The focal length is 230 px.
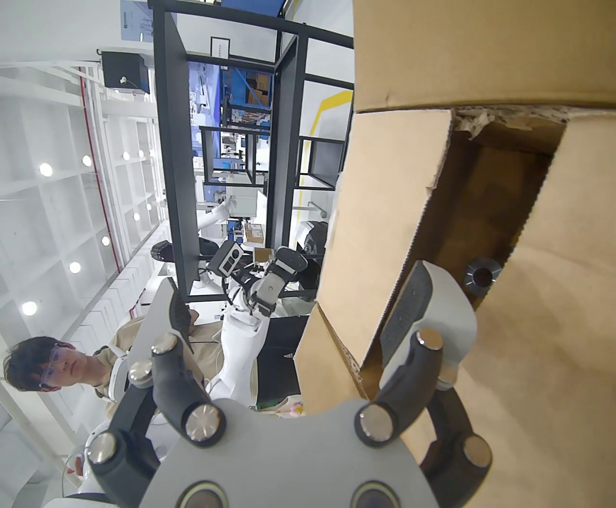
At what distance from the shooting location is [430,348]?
0.070 metres

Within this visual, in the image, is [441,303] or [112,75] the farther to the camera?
[112,75]

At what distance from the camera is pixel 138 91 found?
280.7 centimetres

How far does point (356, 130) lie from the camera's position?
0.678ft

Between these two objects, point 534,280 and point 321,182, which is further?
point 321,182

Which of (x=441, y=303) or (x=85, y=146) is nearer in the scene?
(x=441, y=303)

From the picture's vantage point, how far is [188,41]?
2.499 m

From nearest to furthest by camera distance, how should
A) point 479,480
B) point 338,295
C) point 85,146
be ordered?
1. point 479,480
2. point 338,295
3. point 85,146

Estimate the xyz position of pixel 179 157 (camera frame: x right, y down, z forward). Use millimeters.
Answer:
(-337, -263, 622)

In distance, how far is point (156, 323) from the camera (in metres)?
0.088

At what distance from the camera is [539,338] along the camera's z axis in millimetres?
83

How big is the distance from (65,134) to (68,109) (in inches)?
17.56

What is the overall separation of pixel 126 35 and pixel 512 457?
4.066 metres

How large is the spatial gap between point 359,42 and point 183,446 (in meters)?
0.251

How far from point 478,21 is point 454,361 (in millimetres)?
139

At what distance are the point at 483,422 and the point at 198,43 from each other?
147.87 inches

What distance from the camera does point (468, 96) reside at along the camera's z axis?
0.104 m

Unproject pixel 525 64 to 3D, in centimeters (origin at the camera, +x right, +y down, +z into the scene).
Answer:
(8.6, -7.3, 7.7)

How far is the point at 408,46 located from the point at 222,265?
1.248ft

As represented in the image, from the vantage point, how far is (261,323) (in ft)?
1.804

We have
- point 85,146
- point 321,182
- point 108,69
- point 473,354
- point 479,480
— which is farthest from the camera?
point 85,146

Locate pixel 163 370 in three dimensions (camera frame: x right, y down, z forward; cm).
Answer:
(-4.3, 3.6, 7.0)

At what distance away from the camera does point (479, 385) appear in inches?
4.20
